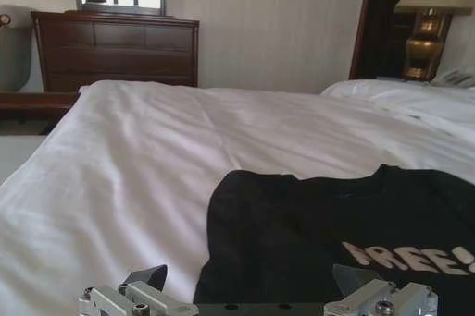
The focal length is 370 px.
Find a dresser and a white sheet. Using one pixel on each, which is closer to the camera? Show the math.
Dresser: at (86, 47), depth ≈ 261.1 cm
White sheet: at (106, 202), depth ≈ 50.2 cm
Compare the depths: 50.2 < 261.1
Answer: white sheet
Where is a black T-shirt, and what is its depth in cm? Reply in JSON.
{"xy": [413, 225], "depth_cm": 50.6}
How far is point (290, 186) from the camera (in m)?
0.560
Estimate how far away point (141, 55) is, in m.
2.711
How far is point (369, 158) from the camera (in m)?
0.762
